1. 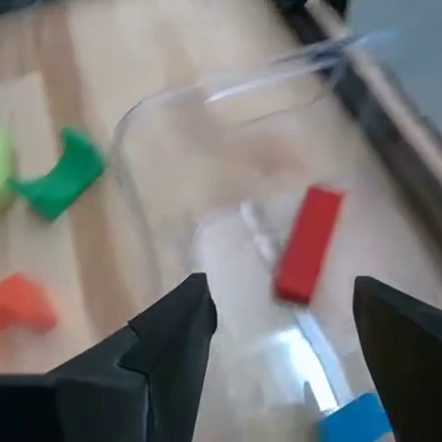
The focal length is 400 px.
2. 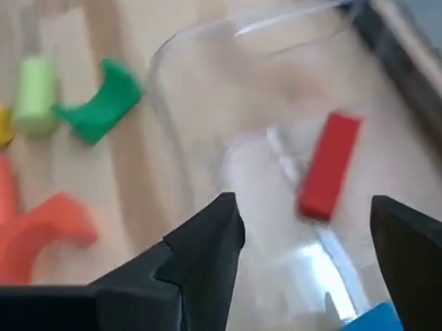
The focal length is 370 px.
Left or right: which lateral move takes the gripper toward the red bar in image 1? right
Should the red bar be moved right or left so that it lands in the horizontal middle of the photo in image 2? left
